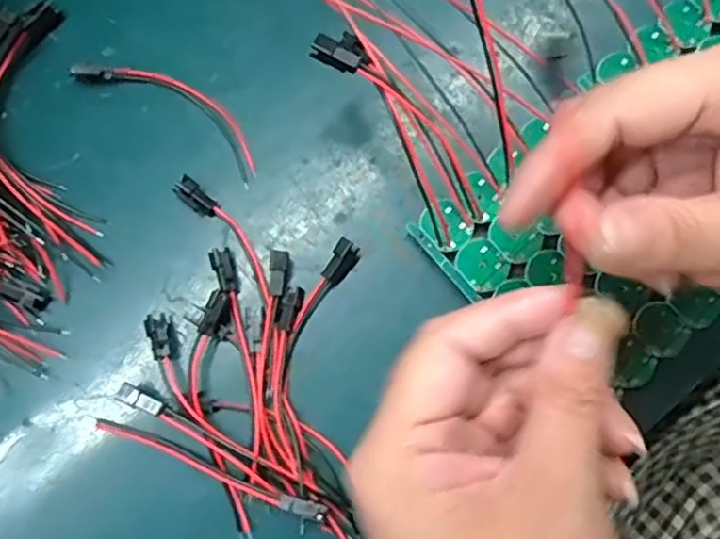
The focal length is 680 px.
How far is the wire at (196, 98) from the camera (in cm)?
29.9
